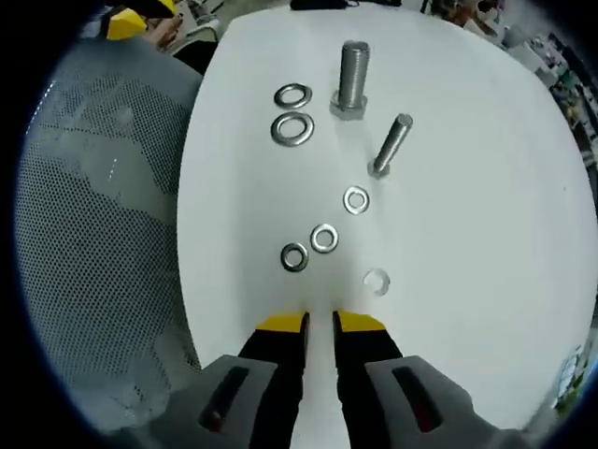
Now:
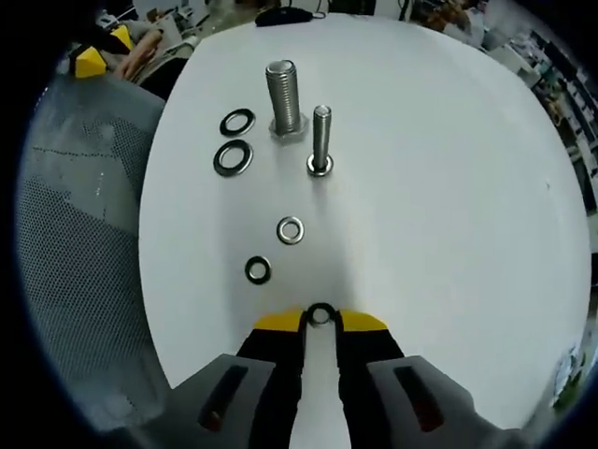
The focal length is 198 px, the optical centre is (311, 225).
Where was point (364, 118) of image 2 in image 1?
[414, 104]
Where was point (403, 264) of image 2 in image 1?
[453, 240]
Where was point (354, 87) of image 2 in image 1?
[401, 75]
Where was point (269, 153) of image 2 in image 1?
[330, 127]
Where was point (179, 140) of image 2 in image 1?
[226, 110]
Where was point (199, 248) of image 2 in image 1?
[255, 217]
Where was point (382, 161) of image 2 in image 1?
[433, 145]
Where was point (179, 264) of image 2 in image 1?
[229, 234]
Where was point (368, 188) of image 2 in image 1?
[423, 168]
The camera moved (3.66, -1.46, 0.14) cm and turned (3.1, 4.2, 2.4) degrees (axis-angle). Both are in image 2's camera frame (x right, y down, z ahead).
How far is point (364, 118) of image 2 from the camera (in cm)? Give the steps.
Match in image 1: (414, 104)
Lens distortion: too large to triangulate
Depth by eye ≈ 16.6 cm
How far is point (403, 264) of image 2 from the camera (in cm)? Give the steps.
Match in image 1: (453, 240)
Lens distortion: too large to triangulate
Depth by eye ≈ 13.7 cm
